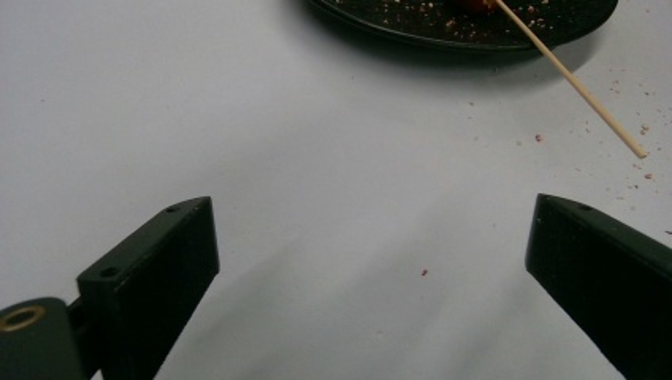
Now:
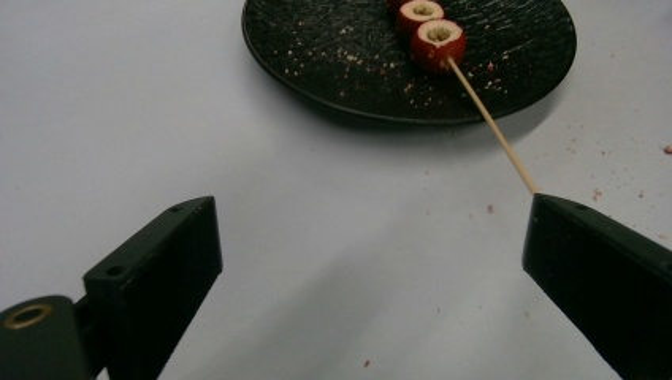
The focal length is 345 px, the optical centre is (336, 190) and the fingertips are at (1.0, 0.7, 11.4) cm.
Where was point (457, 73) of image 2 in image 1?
[503, 9]
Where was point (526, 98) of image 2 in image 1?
[575, 32]
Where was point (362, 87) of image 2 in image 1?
[403, 20]
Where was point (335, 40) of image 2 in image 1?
out of view
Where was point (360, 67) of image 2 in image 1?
[399, 4]
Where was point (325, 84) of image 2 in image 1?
[366, 13]
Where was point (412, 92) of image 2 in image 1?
[455, 27]
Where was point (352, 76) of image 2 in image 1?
[392, 11]
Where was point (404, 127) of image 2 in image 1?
[450, 55]
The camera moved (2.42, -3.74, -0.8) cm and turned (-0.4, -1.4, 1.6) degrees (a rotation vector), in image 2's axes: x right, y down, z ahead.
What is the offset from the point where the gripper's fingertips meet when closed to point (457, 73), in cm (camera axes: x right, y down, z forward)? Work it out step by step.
Match in image 1: (503, 9)
Lens distortion: small
With the camera's turn undone = (503, 9) rotated by (0.4, 1.4, -1.6) degrees = (509, -1)
Disparity in y = -1 − 73 = -74 px
Pixels from centre = -1 − 190 = -191 px
Depth = (focal length × move down − pixels from centre × move ahead) / disparity = (345 × (-3.74) − (-191) × (-0.8)) / (-74) = (-1290.3 − 152.8) / (-74) = -1443.1 / (-74) = 19.5 cm
Right of the camera = (x − centre x) × depth / focal length = (457 − 336) × 19.5 / 345 = 6.8 cm
Down from the camera = (y − centre y) × depth / focal length = (73 − 190) × 19.5 / 345 = -6.6 cm
Offset = (right, down, depth) − fingertips = (6.8, -6.6, 19.5) − (1.0, 0.7, 11.4) = (5.8, -7.3, 8.1) cm
Between the fingers? no
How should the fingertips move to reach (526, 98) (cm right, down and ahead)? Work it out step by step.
Match in image 1: (575, 32)
Lens distortion: small
With the camera's turn undone = (575, 32) rotated by (0.4, 1.4, -1.6) degrees = (584, 19)
Disparity in y = 19 − 98 = -79 px
Pixels from centre = 19 − 190 = -171 px
Depth = (focal length × move down − pixels from centre × move ahead) / disparity = (345 × (-3.74) − (-171) × (-0.8)) / (-79) = (-1290.3 − 136.8) / (-79) = -1427.1 / (-79) = 18.1 cm
Right of the camera = (x − centre x) × depth / focal length = (526 − 336) × 18.1 / 345 = 10.0 cm
Down from the camera = (y − centre y) × depth / focal length = (98 − 190) × 18.1 / 345 = -4.8 cm
Offset = (right, down, depth) − fingertips = (10.0, -4.8, 18.1) − (1.0, 0.7, 11.4) = (9.0, -5.5, 6.7) cm
Between the fingers? no
